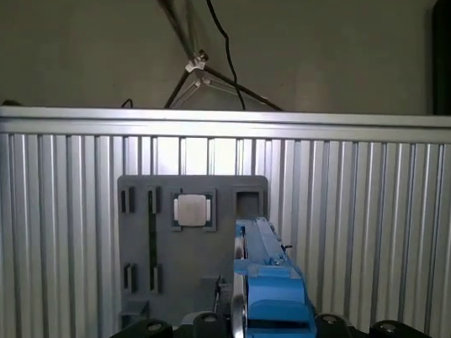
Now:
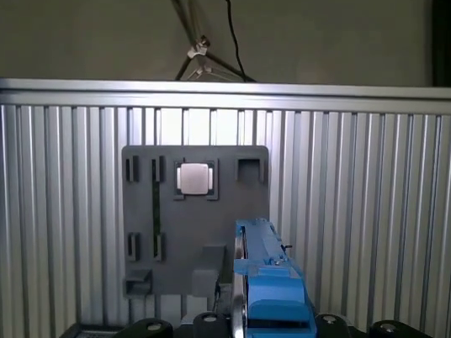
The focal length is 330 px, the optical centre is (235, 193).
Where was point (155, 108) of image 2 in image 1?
[151, 137]
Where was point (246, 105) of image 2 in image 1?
[245, 134]
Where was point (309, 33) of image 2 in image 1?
[308, 44]
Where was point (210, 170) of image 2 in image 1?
[208, 201]
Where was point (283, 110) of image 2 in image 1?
[282, 139]
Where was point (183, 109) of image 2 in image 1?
[179, 138]
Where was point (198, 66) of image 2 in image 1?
[197, 79]
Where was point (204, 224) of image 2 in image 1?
[201, 255]
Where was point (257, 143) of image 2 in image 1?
[256, 172]
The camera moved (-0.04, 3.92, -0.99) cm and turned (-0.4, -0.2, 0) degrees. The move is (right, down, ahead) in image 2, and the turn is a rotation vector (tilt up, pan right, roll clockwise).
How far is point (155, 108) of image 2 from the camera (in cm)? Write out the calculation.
In image 1: (151, 137)
Lens distortion: small
Without the rotation = (151, 137) rotated by (0.4, 0.2, 0) degrees = (152, 135)
Parallax in y = 135 - 108 = 27 px
Pixels from centre = 135 - 193 = -58 px
Depth = (focal length * move down - pixels from centre * move ahead) / parallax = (330 * 3.92 - (-58) * (-0.99)) / 27 = (1293.6 - 57.42) / 27 = 1236.18 / 27 = 45.8 cm
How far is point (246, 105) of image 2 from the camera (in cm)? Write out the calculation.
In image 1: (245, 134)
Lens distortion: small
Without the rotation = (245, 134) rotated by (0.4, 0.2, 0) degrees = (246, 132)
Parallax in y = 132 - 105 = 27 px
Pixels from centre = 132 - 193 = -61 px
Depth = (focal length * move down - pixels from centre * move ahead) / parallax = (330 * 3.92 - (-61) * (-0.99)) / 27 = (1293.6 - 60.39) / 27 = 1233.21 / 27 = 45.7 cm
